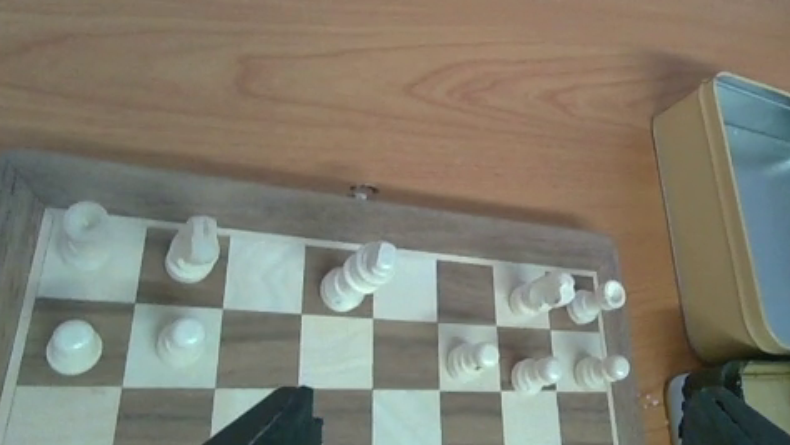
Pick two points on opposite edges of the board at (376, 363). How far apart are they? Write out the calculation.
Real size: about 25.8 cm
Endpoints: (0, 398), (614, 342)
Size in the image = sqrt((614 - 0)^2 + (398 - 342)^2) = 617 px
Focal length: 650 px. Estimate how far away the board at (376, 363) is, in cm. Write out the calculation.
Distance from the camera = focal length * real size / size in the image = 650 * 25.8 / 617 = 27.2 cm
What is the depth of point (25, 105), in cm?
26.6
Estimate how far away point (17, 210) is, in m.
0.230
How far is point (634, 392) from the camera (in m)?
0.335
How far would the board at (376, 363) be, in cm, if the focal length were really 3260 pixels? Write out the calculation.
Distance from the camera = focal length * real size / size in the image = 3260 * 25.8 / 617 = 136.3 cm
